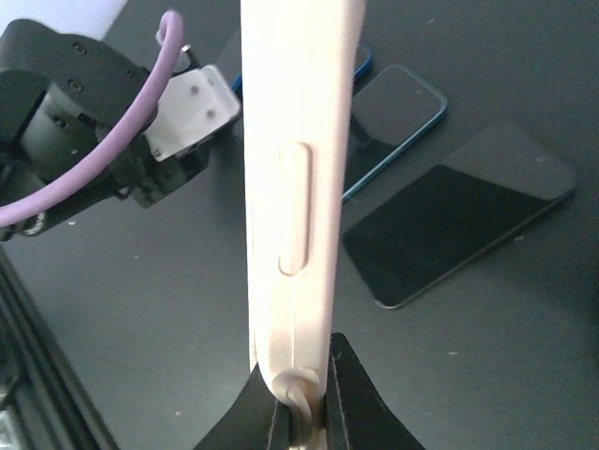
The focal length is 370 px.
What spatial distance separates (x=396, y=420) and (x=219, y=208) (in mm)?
327

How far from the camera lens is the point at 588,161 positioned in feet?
0.738

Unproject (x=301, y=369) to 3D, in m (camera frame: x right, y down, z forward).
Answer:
(0.001, 0.025, 0.064)

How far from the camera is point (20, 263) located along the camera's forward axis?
526 mm

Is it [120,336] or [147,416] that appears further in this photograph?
[120,336]

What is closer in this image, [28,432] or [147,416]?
[147,416]

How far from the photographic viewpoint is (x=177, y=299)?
0.354 metres

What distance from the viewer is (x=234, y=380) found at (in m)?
0.295

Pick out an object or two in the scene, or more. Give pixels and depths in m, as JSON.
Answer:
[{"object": "cream rounded phone case", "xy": [295, 187], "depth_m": 0.054}]

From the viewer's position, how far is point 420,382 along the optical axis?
0.757ft

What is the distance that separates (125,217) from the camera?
1.430 feet

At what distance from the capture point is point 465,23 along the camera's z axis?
0.299 m

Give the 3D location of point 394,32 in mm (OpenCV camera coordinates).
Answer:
(90, -177, 331)

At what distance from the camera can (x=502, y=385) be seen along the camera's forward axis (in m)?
0.210

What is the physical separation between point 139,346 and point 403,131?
314mm

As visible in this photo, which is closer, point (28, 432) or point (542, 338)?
point (542, 338)

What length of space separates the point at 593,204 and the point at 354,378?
228 mm

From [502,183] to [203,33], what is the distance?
42.4 cm
